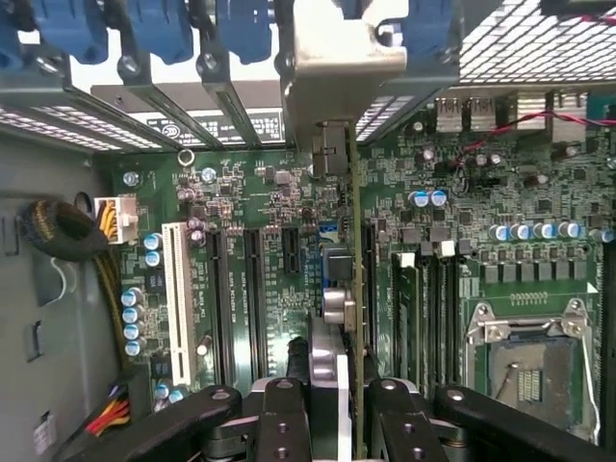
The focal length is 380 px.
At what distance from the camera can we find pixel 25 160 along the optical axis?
0.148 meters

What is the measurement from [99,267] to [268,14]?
0.526ft

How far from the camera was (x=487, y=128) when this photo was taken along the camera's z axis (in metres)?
0.193

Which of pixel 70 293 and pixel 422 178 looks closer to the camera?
pixel 70 293

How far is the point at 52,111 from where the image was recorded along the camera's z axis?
117mm

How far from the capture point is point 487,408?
0.092 metres

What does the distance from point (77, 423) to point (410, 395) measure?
6.32 inches

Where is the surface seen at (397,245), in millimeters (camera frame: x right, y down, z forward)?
(51, 6, 213)

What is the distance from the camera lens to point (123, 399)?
0.623ft

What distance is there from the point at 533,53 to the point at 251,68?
0.348ft

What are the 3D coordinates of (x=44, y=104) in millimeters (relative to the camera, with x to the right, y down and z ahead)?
(-75, -38, 107)

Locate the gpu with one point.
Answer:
(351,288)

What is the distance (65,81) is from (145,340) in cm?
15.2

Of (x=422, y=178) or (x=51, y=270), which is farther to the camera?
(x=422, y=178)

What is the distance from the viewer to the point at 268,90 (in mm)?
112

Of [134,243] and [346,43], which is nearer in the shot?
[346,43]

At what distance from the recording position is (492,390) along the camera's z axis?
8.64 inches

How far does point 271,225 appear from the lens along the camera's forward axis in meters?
0.209
